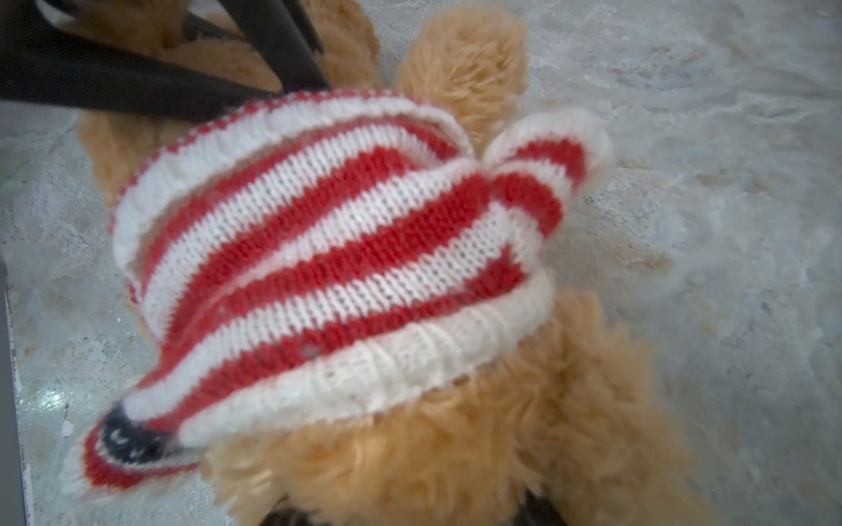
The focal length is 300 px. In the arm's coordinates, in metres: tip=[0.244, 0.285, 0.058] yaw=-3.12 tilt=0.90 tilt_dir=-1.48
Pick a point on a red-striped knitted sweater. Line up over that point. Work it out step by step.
Red-striped knitted sweater: at (326, 249)
Where the gripper would land: (411, 445)
Error right in the picture ≈ -0.010 m
Error up in the picture ≈ 0.038 m
Picture right, in the arm's axes = (cos(yaw), sin(yaw)) = (cos(-3.12), sin(-3.12)) = (-1.000, -0.022)
Picture up, in the arm's axes = (-sin(yaw), cos(yaw)) = (0.022, -1.000)
Move = error right × picture right + error up × picture up = -0.010 × (-1.000, -0.022) + 0.038 × (0.022, -1.000) = (0.011, -0.038) m
New position = tip + move = (0.244, 0.285) + (0.011, -0.038) = (0.255, 0.247) m
Length of the move = √(0.011² + (-0.038)²) = 0.040 m
Lined up before moving (within 0.02 m)? 0.040 ≥ 0.02, so no
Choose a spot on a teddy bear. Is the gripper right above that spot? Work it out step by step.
Teddy bear: at (361, 307)
Where the gripper would land: (411, 445)
Error right in the picture ≈ -0.003 m
Error up in the picture ≈ 0.027 m
Picture right, in the arm's axes = (cos(yaw), sin(yaw)) = (cos(-3.12), sin(-3.12)) = (-1.000, -0.022)
Picture up, in the arm's axes = (-sin(yaw), cos(yaw)) = (0.022, -1.000)
Move = error right × picture right + error up × picture up = -0.003 × (-1.000, -0.022) + 0.027 × (0.022, -1.000) = (0.004, -0.027) m
New position = tip + move = (0.244, 0.285) + (0.004, -0.027) = (0.248, 0.258) m
Length of the move = √(0.004² + (-0.027)²) = 0.027 m
Lined up (within 0.02 m)? 0.027 ≥ 0.02, so no
